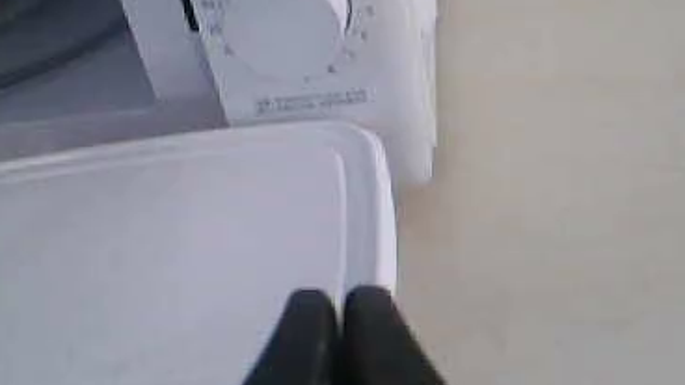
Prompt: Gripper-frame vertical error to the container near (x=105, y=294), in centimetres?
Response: 9.4 cm down

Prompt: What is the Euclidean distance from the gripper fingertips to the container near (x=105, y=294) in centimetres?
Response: 20.8 cm

